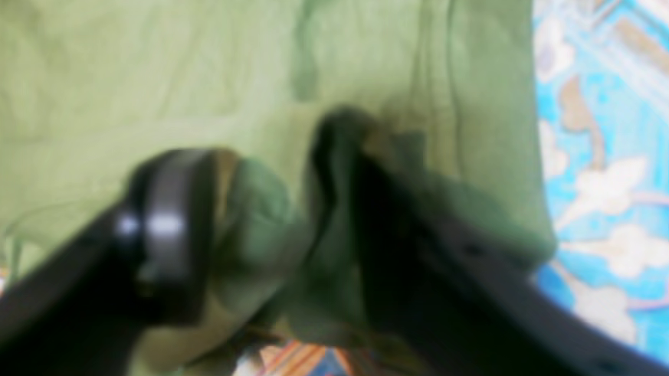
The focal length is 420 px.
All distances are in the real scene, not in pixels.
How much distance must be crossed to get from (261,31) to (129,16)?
8.3 centimetres

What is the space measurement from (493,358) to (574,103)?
0.271 ft

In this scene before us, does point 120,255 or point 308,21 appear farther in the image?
point 308,21

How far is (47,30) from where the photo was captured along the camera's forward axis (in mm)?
202

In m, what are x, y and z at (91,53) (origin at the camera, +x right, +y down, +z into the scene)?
(-0.114, -0.063, 0.186)

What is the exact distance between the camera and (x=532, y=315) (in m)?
0.065

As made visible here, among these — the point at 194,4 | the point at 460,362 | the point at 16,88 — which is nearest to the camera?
the point at 460,362

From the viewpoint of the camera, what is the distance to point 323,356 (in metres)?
0.152

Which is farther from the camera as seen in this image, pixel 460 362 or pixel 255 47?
pixel 255 47

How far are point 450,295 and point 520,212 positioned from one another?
0.168 feet

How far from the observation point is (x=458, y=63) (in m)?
0.123

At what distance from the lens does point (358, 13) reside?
0.431 feet

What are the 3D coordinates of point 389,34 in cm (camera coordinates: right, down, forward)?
(1.5, -4.5, 12.8)

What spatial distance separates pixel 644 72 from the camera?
0.117 meters

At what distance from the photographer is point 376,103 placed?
0.128 m

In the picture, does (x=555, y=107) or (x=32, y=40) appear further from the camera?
(x=32, y=40)

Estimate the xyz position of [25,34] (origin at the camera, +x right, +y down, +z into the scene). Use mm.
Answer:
(-168, -84, 210)

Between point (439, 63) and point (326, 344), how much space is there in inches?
3.60

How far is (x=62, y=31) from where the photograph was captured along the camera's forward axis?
19.8 centimetres

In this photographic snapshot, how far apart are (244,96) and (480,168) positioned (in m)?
0.080

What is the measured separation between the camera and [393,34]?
0.420 feet

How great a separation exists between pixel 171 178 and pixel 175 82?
0.087 metres

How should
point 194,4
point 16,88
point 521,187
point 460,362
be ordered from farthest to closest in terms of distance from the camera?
point 16,88 → point 194,4 → point 521,187 → point 460,362
